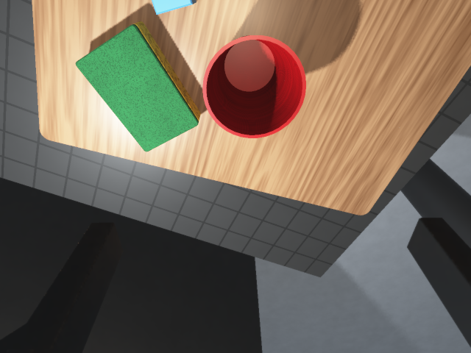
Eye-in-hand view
Query: If we only count the gripper's forward direction, how far is the cup from the fingertips? A rough figure will do.
Result: Roughly 25 centimeters ahead of the tips.
Query: Sideways move to line up with the sponge at pixel column 140, row 87, please. A rough figure will do.
Result: 11 centimeters left, approximately.
Query: How far is pixel column 157, row 222 from where the fingertips are? A rough figure will do.
Result: Roughly 36 centimeters.
